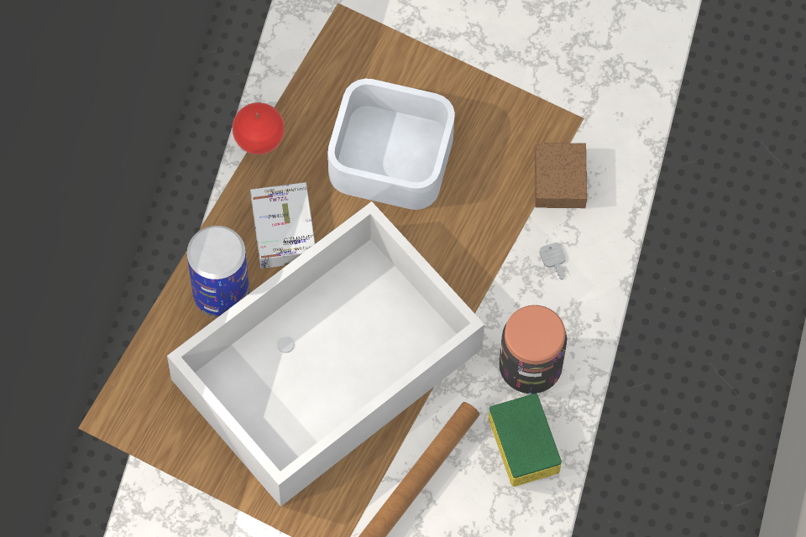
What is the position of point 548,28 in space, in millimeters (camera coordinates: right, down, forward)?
(178, -293, 3373)

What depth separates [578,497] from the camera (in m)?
3.133

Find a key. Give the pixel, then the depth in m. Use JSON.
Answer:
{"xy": [553, 257], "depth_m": 3.247}

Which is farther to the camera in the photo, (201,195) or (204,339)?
(201,195)

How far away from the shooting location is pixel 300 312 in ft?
10.550

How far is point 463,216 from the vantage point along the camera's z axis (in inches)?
128.74

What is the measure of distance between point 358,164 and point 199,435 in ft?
1.271

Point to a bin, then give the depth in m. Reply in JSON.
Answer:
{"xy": [390, 143], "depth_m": 3.304}

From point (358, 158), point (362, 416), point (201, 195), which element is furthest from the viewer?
point (201, 195)

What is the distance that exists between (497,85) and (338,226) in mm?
302

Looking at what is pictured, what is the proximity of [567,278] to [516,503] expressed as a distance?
28.4 centimetres

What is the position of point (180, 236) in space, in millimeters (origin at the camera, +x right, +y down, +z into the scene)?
(-344, -50, 4268)

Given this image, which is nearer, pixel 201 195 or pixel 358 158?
pixel 358 158

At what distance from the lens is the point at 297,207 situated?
324.1cm

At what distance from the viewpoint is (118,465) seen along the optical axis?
411.8 centimetres

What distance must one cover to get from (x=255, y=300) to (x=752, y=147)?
55.59 inches

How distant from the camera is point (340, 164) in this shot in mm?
3230

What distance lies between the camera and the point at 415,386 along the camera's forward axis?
3.130 m

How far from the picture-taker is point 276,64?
3349 millimetres
